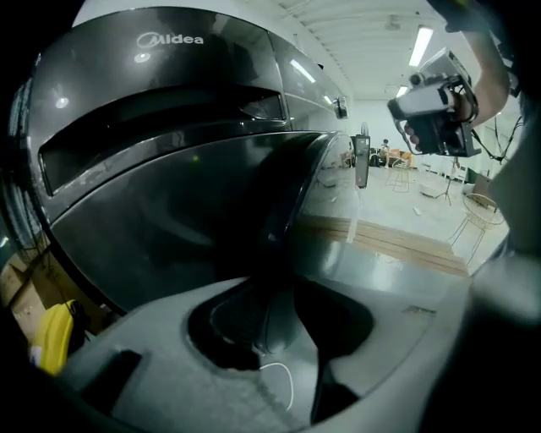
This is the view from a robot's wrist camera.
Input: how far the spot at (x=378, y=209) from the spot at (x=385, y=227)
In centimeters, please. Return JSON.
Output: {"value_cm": 44.9}
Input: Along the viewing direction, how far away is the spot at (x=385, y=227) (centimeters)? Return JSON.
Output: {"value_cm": 110.0}
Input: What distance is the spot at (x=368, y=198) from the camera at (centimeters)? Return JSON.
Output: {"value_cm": 176.7}
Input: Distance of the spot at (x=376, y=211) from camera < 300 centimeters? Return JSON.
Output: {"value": true}
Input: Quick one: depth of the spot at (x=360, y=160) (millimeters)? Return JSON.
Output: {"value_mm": 2007}
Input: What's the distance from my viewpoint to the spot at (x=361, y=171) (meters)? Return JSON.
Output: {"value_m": 2.084}
